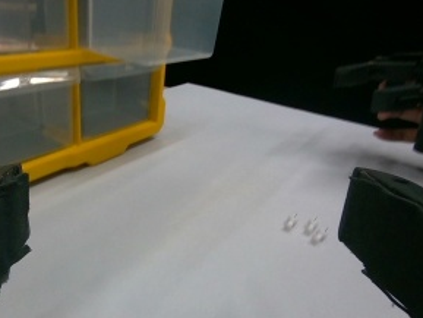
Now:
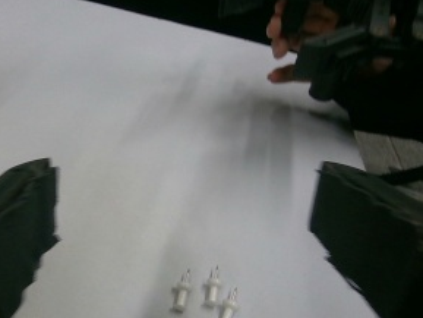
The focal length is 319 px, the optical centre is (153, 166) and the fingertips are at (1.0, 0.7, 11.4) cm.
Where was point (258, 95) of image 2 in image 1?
[369, 152]
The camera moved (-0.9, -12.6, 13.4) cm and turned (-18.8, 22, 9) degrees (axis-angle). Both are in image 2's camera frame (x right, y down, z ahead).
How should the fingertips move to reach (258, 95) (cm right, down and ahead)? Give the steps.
Match in image 1: (369, 152)
Lens distortion: small
Without the rotation = (369, 152) rotated by (18.8, -22, -9) degrees = (219, 29)
Parallax in y = 29 − 95 = -66 px
Pixels from centre = 29 − 166 = -137 px
Depth = (focal length × move down − pixels from centre × move ahead) ÷ parallax = (319 × (-12.6) − (-137) × 13.4) ÷ (-66) = (-4019.4 − (-1835.8)) ÷ (-66) = -2183.6 ÷ (-66) = 33.1 cm
Right of the camera = (x − centre x) × depth ÷ focal length = (258 − 153) × 33.1 ÷ 319 = 10.9 cm
Down from the camera = (y − centre y) × depth ÷ focal length = (95 − 166) × 33.1 ÷ 319 = -7.4 cm
From the fingertips = (right, down, depth) − fingertips = (10.9, -7.4, 33.1) − (1.0, 0.7, 11.4) = (9.9, -8.1, 21.7) cm
Is that point where the fingertips would close? no
